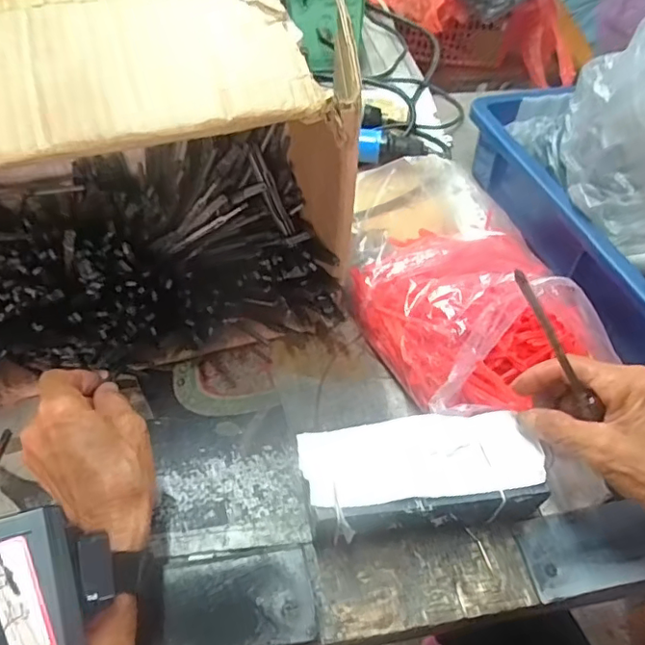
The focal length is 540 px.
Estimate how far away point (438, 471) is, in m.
0.34
